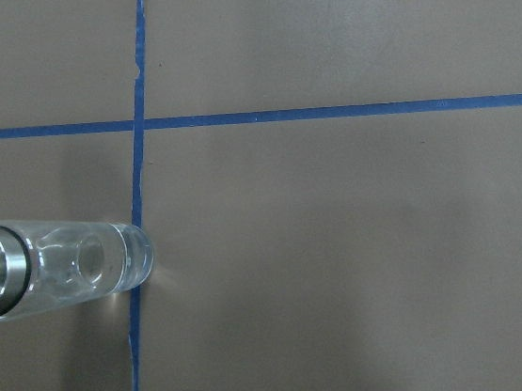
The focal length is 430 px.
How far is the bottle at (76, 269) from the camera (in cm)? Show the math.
Actual span: about 5.6 cm
Edge pixels: (76, 222), (76, 302)
Span in the image = 302 - 222 = 80 px
Depth = focal length * actual span / span in the image = 430 * 5.6 / 80 = 30.1 cm
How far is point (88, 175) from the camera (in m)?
0.415
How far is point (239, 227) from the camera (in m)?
0.393
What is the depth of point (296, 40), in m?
0.410
